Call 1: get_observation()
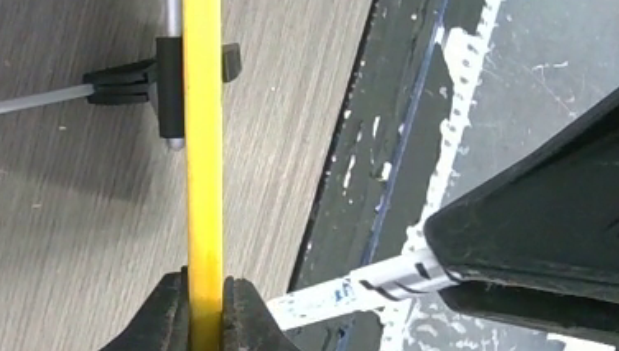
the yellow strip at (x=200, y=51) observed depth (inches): 4
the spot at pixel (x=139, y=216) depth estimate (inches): 13
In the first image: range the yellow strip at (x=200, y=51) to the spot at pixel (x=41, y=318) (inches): 9
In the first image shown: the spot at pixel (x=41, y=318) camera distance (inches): 12
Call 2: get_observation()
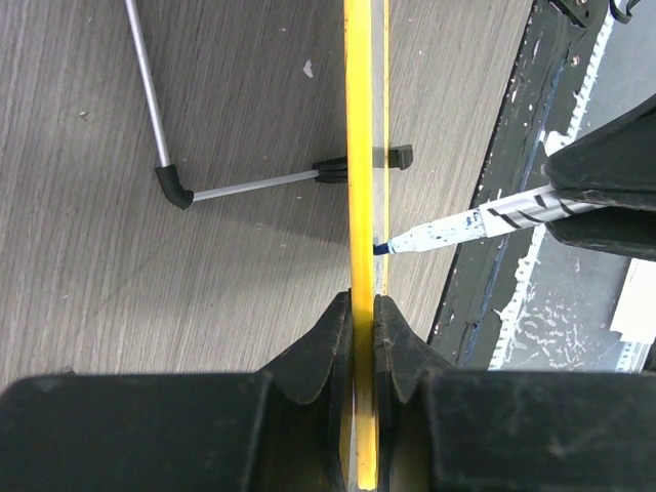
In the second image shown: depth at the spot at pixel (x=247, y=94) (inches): 11
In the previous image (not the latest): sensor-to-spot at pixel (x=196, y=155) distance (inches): 4
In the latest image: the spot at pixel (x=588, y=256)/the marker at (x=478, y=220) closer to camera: marker at (x=478, y=220)
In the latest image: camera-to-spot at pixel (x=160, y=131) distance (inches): 10
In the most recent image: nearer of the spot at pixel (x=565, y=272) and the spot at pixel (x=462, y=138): spot at pixel (x=462, y=138)
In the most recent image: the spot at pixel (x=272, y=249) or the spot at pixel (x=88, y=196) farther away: spot at pixel (x=272, y=249)
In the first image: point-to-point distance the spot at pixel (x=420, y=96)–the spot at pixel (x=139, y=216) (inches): 9
